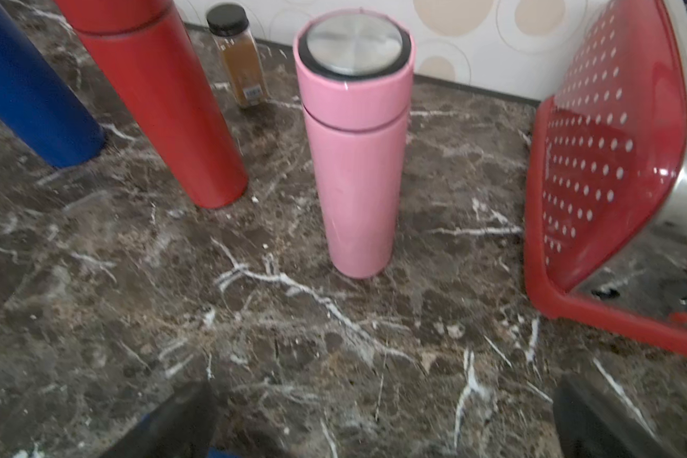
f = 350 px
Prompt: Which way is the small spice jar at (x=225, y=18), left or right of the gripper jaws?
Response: left

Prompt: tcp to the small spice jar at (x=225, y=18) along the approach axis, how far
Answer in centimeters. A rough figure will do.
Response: 36

